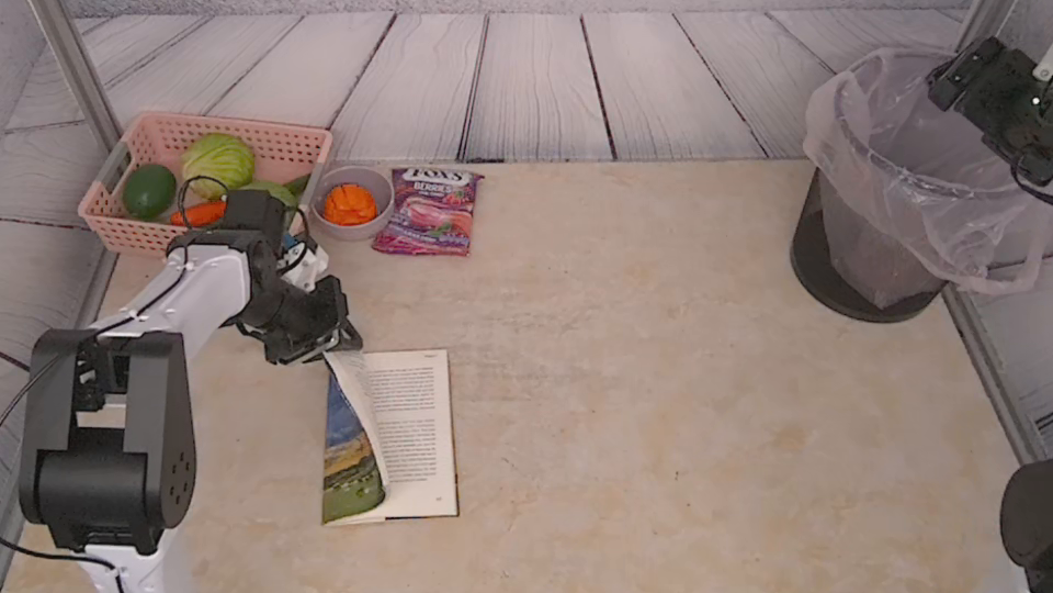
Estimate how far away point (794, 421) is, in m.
0.967
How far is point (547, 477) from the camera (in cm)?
92.3
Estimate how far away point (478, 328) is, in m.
1.051
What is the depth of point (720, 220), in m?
1.172
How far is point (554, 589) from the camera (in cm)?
84.7
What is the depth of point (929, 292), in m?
1.034
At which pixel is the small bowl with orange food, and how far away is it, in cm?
(340, 204), 110.1 cm
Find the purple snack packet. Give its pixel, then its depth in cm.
(430, 213), 114.7 cm
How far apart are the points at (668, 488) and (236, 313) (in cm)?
51.5
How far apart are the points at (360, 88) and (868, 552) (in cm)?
83.9
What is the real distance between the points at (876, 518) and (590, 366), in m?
0.347
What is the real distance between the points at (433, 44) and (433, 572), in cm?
65.7
